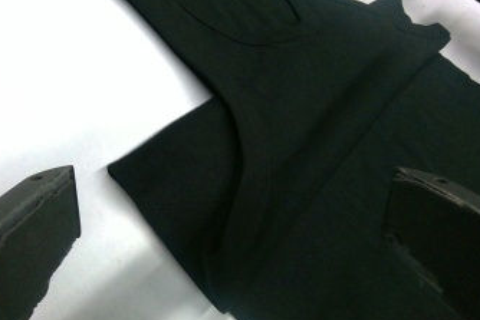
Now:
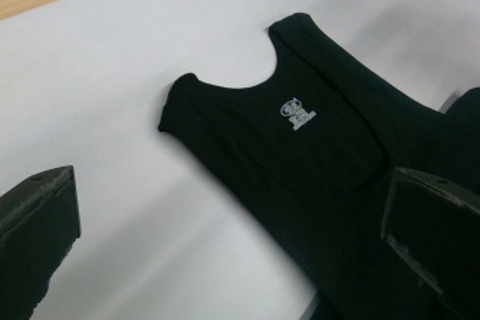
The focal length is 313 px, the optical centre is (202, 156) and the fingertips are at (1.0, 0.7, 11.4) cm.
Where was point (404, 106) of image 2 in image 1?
out of view
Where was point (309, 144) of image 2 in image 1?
out of view
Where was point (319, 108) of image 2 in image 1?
out of view
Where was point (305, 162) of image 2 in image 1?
[216, 6]
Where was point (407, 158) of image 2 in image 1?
[318, 27]
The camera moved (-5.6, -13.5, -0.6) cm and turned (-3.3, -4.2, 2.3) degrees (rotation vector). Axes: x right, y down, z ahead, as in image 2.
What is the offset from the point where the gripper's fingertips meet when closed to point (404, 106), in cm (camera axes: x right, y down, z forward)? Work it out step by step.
Match in image 1: out of view, so can't triangulate
Depth by eye ≈ 29.0 cm
Right of the camera ≈ 18.9 cm
Down from the camera ≈ -4.7 cm
From the fingertips = (right, down, depth) - fingertips = (18.9, -4.7, 29.0) - (1.0, 0.7, 11.4) = (17.9, -5.4, 17.6) cm
Between the fingers? no
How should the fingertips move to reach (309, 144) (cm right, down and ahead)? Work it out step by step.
Match in image 1: out of view, so can't triangulate
Depth by eye ≈ 24.8 cm
Right of the camera = (x - centre x) * depth / focal length = (309 - 202) * 24.8 / 313 = 8.5 cm
Down from the camera = (y - centre y) * depth / focal length = (144 - 156) * 24.8 / 313 = -1.0 cm
From the fingertips = (right, down, depth) - fingertips = (8.5, -1.0, 24.8) - (1.0, 0.7, 11.4) = (7.5, -1.7, 13.4) cm
Between the fingers? no
